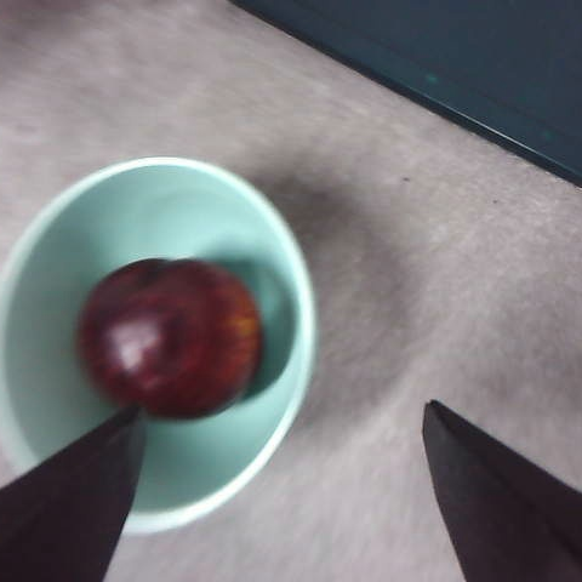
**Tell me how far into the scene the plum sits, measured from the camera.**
17.4 centimetres

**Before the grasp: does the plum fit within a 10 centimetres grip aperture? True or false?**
true

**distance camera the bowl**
19.4 centimetres

